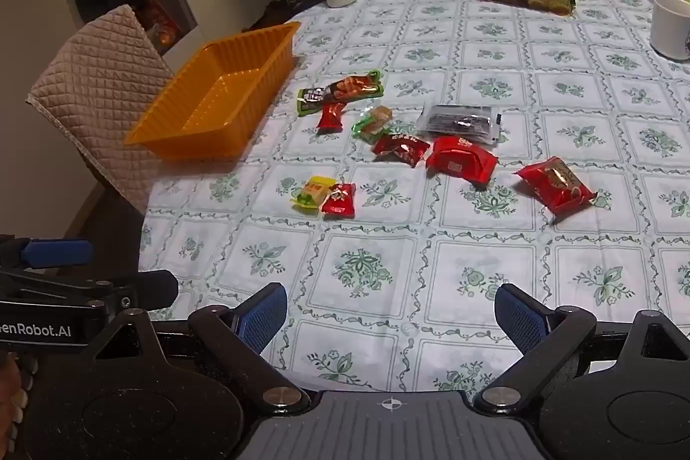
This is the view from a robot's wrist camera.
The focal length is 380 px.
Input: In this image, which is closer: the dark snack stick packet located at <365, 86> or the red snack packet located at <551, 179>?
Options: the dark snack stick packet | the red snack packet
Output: the red snack packet
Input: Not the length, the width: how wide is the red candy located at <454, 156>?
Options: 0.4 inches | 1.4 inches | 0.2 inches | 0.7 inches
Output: 1.4 inches
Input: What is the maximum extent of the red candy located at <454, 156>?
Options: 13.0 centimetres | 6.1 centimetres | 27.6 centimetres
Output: 6.1 centimetres
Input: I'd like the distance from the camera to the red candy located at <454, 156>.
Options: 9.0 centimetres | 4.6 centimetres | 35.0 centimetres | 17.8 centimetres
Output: 35.0 centimetres
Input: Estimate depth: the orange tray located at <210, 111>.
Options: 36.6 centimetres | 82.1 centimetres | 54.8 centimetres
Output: 54.8 centimetres
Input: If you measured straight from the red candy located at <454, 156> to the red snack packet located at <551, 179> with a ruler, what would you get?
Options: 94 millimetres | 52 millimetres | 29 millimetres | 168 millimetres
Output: 94 millimetres
